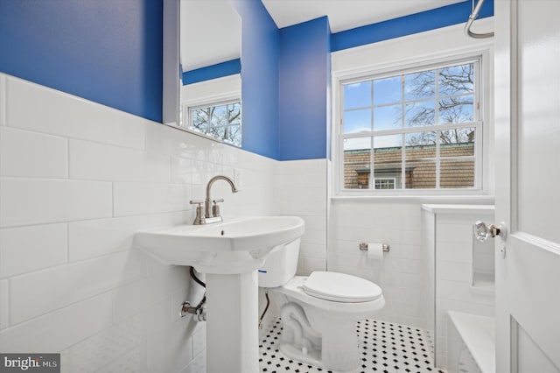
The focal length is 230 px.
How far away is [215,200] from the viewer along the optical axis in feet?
3.81

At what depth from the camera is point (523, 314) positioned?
59 centimetres

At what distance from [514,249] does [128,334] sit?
4.02ft

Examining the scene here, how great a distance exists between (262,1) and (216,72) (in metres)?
1.04

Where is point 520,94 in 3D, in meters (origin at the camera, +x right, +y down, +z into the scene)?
(0.64, -0.25, 0.62)

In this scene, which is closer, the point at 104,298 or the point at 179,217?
the point at 104,298

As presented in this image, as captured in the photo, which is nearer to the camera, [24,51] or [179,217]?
[24,51]

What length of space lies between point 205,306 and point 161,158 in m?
0.67

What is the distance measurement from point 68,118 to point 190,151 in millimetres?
464

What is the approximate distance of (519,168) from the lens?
0.63 meters

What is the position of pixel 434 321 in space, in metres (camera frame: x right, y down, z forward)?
(0.96, 0.84, 1.46)

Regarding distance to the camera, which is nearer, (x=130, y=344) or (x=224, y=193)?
(x=130, y=344)

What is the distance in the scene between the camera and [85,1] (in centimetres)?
71

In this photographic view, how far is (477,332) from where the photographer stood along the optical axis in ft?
4.15

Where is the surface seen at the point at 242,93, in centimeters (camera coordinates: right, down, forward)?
(-25, -62, 156)

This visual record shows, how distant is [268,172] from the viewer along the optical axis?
189 cm

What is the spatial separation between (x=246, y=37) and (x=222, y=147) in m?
0.87

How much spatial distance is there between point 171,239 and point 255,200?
36.9 inches

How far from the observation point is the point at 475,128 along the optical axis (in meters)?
1.89

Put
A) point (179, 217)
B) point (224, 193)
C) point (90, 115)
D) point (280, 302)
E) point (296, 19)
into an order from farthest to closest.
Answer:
point (296, 19) > point (280, 302) > point (224, 193) > point (179, 217) > point (90, 115)

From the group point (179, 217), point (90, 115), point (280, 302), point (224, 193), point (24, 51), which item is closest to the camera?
point (24, 51)

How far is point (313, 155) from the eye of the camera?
2014 mm

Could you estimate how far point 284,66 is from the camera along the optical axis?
2.14 m
